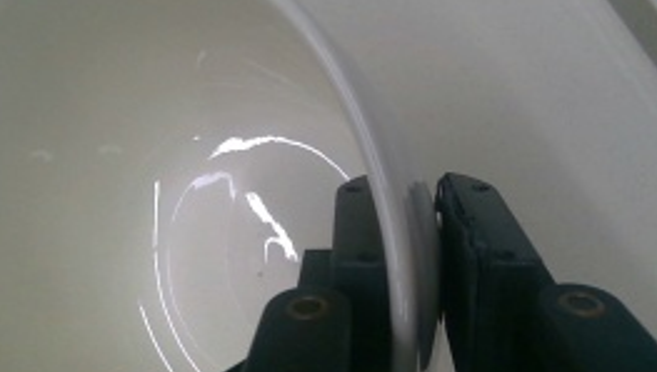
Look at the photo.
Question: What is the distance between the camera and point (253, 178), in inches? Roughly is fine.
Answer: ~6 inches

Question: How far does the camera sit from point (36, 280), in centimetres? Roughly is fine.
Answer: ~14 centimetres

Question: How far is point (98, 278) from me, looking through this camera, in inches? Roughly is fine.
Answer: ~6 inches

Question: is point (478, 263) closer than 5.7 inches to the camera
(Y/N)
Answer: Y

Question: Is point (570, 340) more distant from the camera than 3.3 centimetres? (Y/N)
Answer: Y

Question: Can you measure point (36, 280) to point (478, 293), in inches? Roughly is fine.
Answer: ~5 inches

